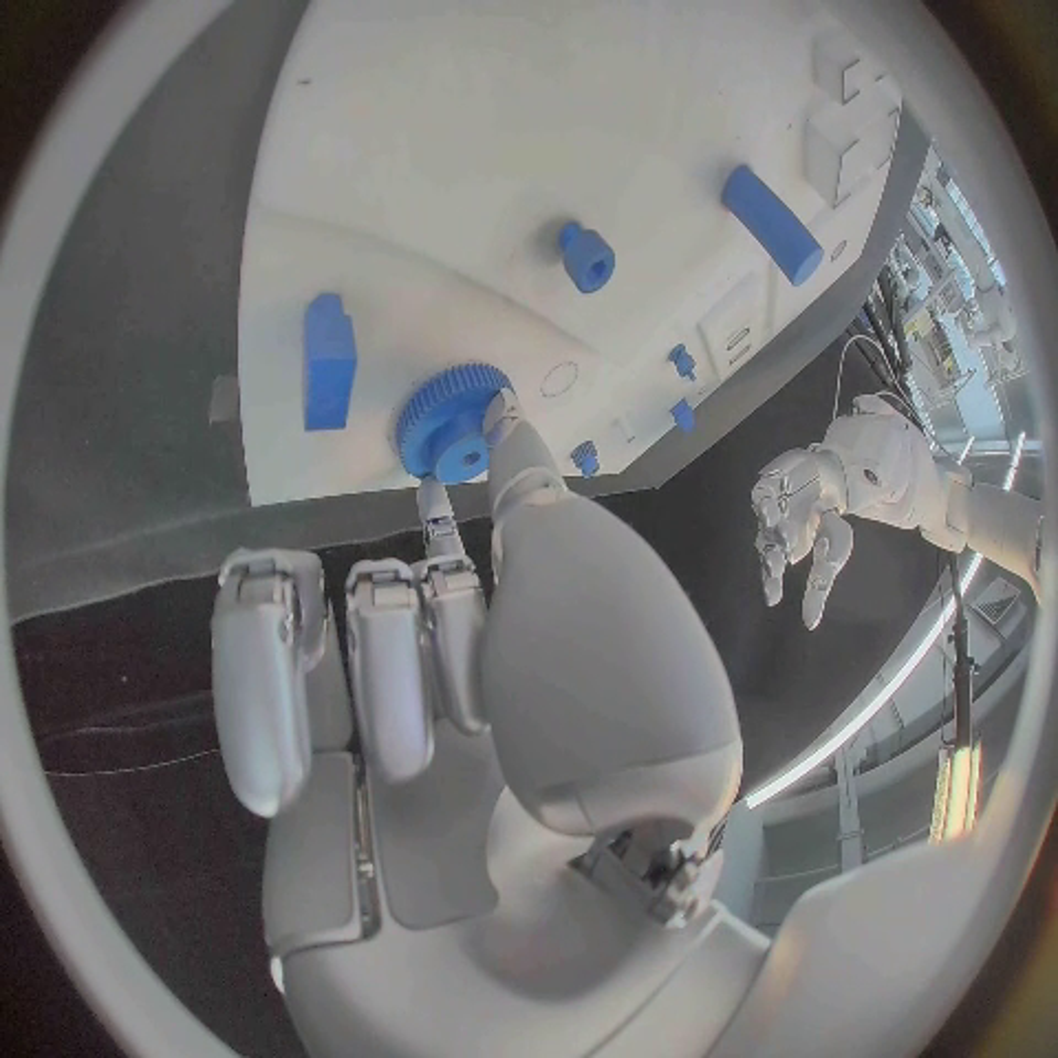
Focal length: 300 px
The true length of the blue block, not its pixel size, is 3.1 cm.
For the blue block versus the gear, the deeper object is the gear.
